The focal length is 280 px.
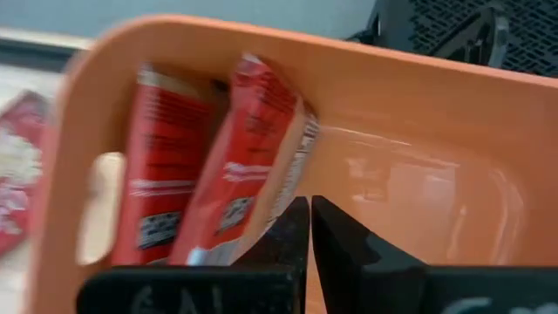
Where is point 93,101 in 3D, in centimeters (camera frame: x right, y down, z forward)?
(-8.0, -2.5, 12.0)

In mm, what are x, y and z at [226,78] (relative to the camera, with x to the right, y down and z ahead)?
(-27, -41, 141)

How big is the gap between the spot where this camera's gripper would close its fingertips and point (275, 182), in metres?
0.049

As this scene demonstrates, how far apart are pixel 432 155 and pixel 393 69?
11.6 cm

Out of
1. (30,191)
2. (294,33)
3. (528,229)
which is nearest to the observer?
(294,33)

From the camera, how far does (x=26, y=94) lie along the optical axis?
233 mm

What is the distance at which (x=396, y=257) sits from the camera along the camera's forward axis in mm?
60

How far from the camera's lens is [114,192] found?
0.792 ft

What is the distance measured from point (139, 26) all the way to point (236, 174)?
0.220ft

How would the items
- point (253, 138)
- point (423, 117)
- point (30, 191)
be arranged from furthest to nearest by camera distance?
point (30, 191), point (423, 117), point (253, 138)

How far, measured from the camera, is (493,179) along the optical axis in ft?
0.624

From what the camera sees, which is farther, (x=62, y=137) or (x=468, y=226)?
(x=468, y=226)

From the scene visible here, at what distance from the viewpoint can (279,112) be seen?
0.133 metres

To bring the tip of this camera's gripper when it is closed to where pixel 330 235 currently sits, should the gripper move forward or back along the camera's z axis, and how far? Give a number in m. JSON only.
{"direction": "back", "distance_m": 0.033}

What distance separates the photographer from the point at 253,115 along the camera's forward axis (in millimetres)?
116

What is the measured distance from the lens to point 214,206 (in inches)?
4.57

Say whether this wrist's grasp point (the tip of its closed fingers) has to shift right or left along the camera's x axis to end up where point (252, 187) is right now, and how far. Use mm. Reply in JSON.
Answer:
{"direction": "left", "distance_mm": 24}

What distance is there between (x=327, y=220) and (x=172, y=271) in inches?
2.14

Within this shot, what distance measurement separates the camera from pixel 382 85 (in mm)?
120

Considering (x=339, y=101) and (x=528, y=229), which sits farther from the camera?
(x=528, y=229)

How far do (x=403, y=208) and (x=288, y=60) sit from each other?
14.3cm

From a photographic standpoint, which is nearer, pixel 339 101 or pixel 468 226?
pixel 339 101

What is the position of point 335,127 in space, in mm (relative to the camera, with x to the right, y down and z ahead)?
(39, -22, 200)

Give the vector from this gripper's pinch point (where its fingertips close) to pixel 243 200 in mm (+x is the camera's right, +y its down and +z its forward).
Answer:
(-27, 0, 21)

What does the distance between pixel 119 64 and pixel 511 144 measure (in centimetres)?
19.9

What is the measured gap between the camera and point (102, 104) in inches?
4.87

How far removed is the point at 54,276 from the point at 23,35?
0.221m
